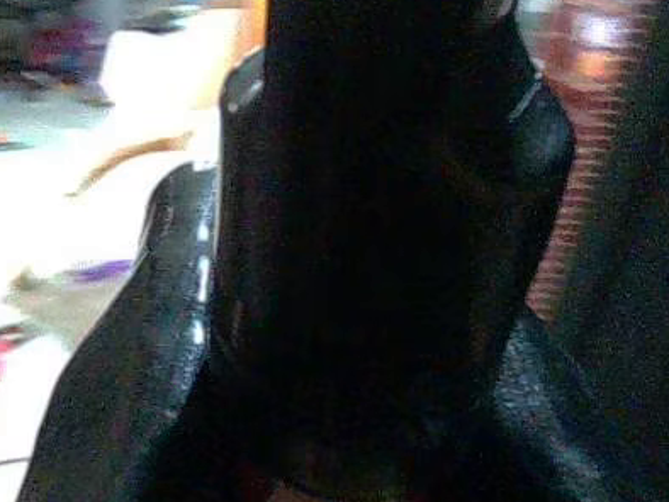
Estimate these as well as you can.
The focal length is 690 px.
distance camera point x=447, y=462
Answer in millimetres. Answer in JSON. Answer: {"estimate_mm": 64}
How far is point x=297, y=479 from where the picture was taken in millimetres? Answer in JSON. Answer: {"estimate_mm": 65}
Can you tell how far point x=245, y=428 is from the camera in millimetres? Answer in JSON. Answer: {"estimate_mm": 63}
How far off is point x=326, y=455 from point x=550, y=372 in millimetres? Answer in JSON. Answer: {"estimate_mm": 21}
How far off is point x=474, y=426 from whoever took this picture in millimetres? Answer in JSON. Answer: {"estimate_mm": 63}
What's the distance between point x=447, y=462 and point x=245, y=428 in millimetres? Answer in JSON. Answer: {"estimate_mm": 18}
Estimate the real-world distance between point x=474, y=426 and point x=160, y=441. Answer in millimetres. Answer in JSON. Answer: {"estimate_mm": 27}
